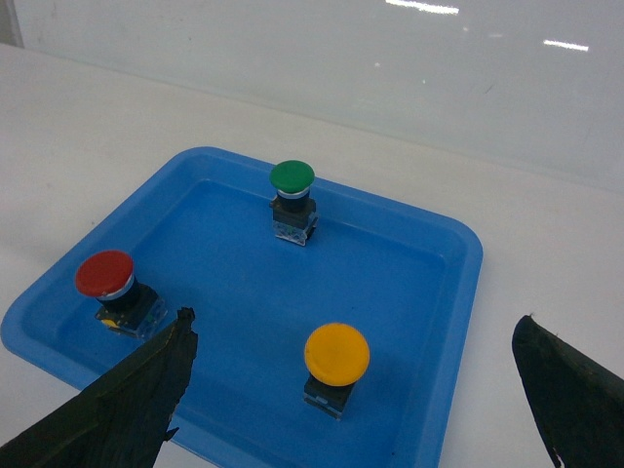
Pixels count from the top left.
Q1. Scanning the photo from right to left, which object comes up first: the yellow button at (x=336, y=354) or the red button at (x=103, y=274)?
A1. the yellow button

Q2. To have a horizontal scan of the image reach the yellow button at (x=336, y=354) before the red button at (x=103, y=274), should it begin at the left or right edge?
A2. right

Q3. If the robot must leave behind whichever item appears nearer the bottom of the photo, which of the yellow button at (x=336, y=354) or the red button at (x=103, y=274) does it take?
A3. the red button

